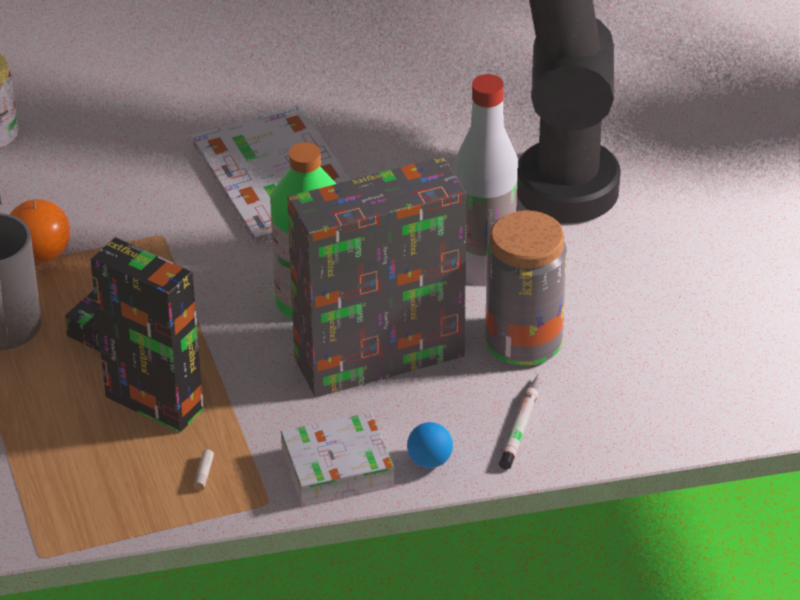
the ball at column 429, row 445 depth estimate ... 2.50 m
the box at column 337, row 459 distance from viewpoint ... 2.50 m
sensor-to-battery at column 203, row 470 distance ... 2.51 m
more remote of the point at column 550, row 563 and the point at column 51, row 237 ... the point at column 550, row 563
